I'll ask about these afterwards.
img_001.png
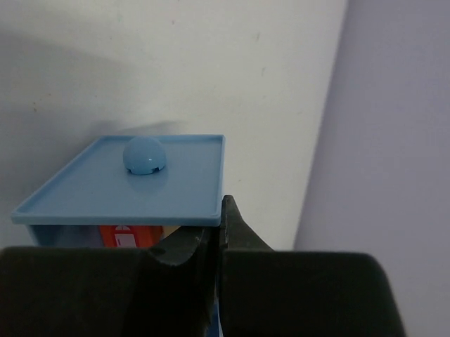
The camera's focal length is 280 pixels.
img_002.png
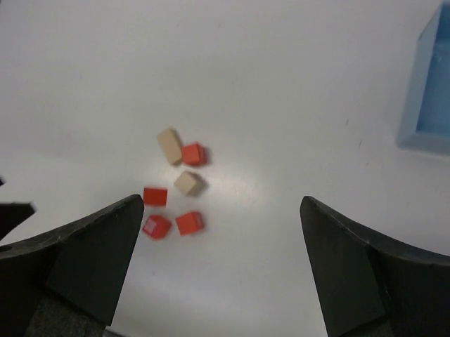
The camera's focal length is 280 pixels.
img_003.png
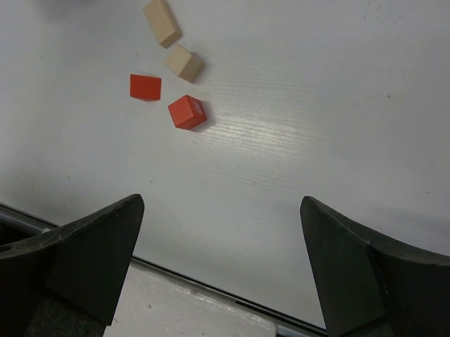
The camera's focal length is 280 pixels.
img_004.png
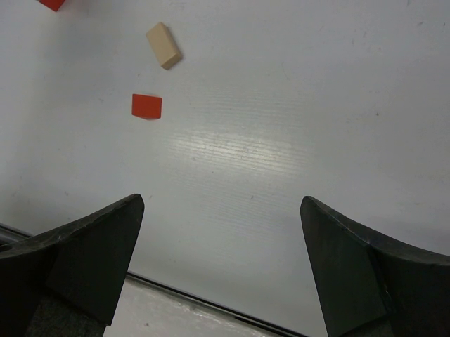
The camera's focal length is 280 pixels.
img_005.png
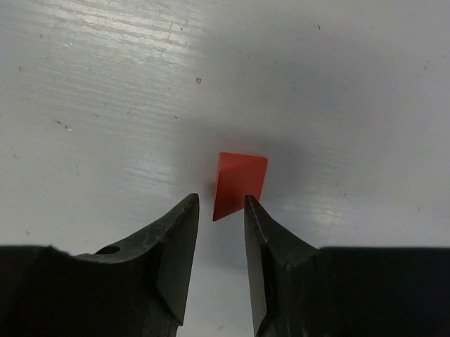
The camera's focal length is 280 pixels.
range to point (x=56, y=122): 0.146 metres
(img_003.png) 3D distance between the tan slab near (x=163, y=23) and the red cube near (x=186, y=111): 0.128 metres
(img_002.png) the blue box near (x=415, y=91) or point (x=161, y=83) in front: the blue box near (x=415, y=91)
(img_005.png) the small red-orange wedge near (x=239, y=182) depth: 0.150 metres
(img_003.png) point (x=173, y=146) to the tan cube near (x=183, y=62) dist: 0.105 metres
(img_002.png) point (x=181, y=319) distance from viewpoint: 0.423 metres
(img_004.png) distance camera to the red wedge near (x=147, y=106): 0.371 metres
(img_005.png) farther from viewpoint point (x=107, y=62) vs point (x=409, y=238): point (x=409, y=238)
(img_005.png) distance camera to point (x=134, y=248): 0.078 metres
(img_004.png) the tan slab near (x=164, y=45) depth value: 0.367 metres
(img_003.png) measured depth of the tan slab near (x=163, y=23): 0.346 metres
